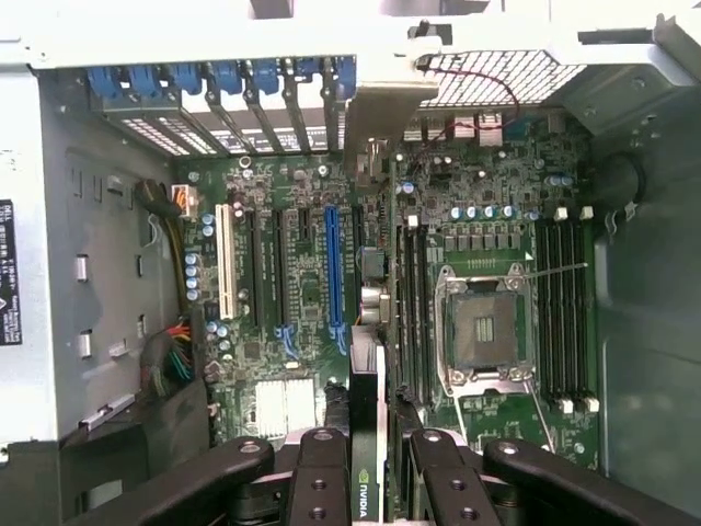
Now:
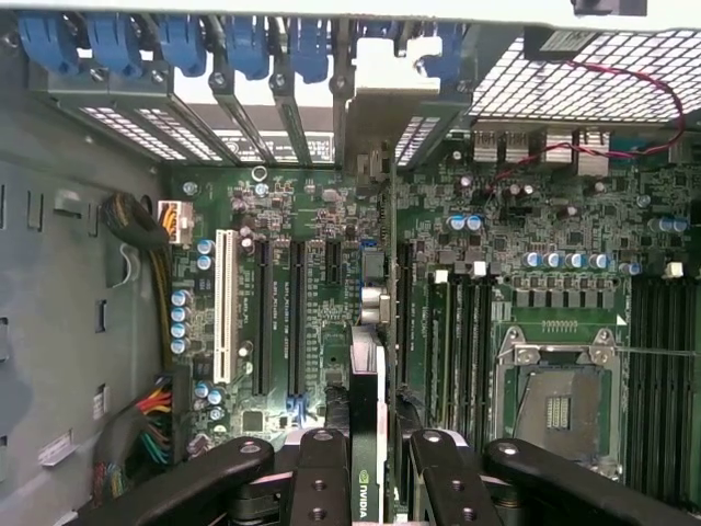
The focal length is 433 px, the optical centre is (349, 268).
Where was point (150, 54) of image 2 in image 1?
[166, 82]
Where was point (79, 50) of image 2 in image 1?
[121, 83]
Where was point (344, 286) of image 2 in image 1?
[314, 243]
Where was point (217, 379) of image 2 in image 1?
[223, 316]
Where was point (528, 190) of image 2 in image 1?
[447, 160]
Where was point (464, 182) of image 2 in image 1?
[399, 158]
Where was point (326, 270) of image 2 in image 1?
[300, 231]
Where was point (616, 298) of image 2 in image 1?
[522, 239]
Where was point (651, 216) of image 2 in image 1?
[546, 175]
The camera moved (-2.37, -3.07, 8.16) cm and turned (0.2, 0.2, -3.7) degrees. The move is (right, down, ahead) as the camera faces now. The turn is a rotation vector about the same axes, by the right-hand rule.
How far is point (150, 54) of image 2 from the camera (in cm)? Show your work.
In image 1: (166, 82)
Lens distortion: small
With the camera's turn undone = (166, 82) rotated by (-0.2, -0.2, 3.7) degrees = (177, 72)
Disparity in x = 177 - 150 = 27 px
Pixels from centre = 177 - 349 = -172 px
Depth = (focal length × move right - pixels from centre × move ahead) / disparity = (433 × (-2.37) - (-172) × 8.16) / 27 = (-1026.21 - (-1403.52)) / 27 = 377.31 / 27 = 14.0 cm
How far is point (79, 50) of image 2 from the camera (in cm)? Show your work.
In image 1: (121, 83)
Lens distortion: small
With the camera's turn undone = (121, 83) rotated by (-0.2, -0.2, 3.7) degrees = (132, 70)
Disparity in x = 132 - 79 = 53 px
Pixels from centre = 132 - 349 = -217 px
Depth = (focal length × move right - pixels from centre × move ahead) / disparity = (433 × (-2.37) - (-217) × 8.16) / 53 = (-1026.21 - (-1770.72)) / 53 = 744.51 / 53 = 14.0 cm
